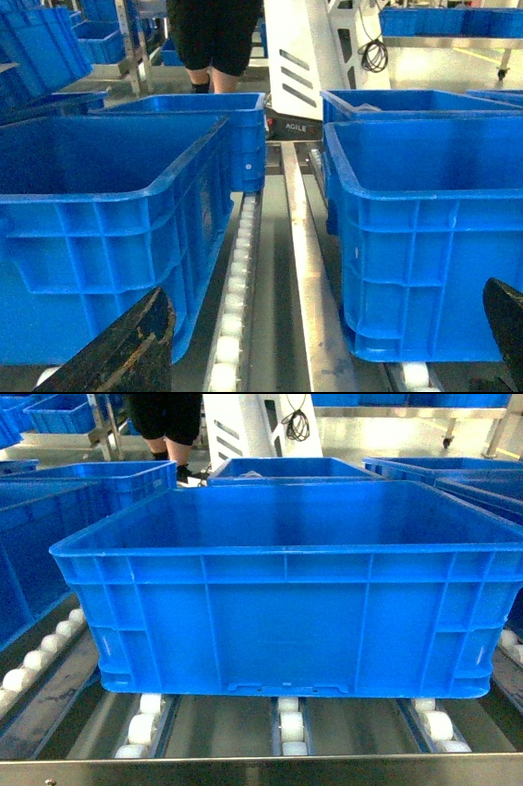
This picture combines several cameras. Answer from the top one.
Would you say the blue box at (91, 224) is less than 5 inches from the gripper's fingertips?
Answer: No.
